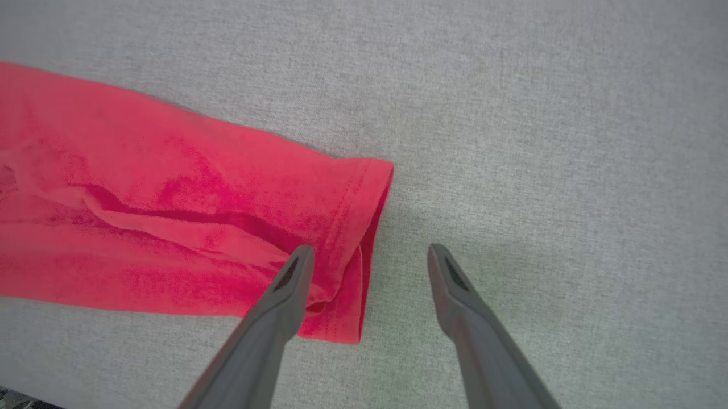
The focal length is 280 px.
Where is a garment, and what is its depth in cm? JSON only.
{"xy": [170, 193], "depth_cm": 14.8}
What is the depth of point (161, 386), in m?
0.167
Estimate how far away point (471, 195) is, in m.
0.163
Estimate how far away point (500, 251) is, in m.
0.158
